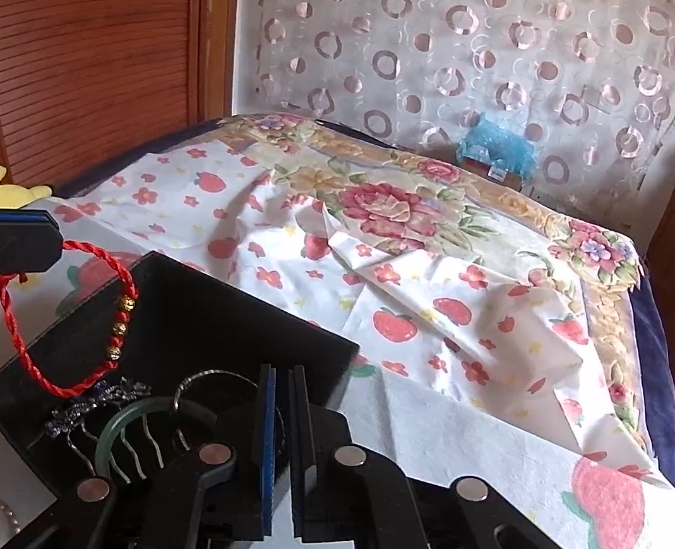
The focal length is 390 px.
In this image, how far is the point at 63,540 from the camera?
4.3cm

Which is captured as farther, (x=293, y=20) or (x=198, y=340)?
(x=293, y=20)

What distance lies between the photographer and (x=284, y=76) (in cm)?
194.5

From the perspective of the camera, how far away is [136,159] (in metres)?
0.87

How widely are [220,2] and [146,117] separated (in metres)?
1.17

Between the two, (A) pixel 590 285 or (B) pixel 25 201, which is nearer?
(B) pixel 25 201

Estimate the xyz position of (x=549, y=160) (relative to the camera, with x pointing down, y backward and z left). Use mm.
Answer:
(-551, -1647, -1053)

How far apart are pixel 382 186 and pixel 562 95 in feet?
3.87

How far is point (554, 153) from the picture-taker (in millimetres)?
1619

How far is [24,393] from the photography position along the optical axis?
0.437 ft

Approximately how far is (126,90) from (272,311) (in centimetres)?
103.0

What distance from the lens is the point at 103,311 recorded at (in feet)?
0.57

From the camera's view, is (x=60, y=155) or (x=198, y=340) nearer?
(x=198, y=340)

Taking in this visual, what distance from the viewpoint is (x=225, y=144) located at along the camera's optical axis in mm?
1043

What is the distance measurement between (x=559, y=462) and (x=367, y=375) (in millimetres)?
140

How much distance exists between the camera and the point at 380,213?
962 millimetres

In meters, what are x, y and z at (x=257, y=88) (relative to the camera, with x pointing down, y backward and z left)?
(-1.083, -2.037, 0.431)

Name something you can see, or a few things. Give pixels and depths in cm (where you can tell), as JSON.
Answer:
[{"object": "black open box", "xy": [182, 323], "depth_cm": 20.3}, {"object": "silver hair comb", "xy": [93, 405], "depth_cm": 16.0}, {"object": "wooden wardrobe", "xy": [62, 14], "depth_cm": 57.3}, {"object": "strawberry-print cloth", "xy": [410, 412], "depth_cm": 21.3}, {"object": "red braided cord bracelet", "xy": [30, 354]}, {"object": "thin ring", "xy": [215, 376]}]
